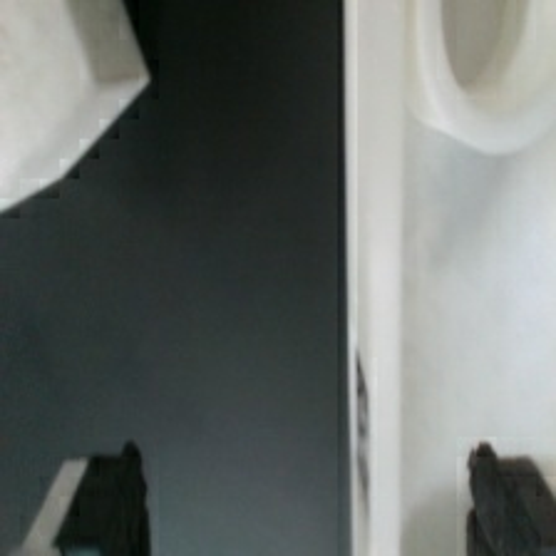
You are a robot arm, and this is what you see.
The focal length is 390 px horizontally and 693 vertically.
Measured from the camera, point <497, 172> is 109 millimeters away.
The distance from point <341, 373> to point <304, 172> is 36 millimeters.
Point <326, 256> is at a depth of 112 millimeters.
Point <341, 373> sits 118 millimeters from the camera.
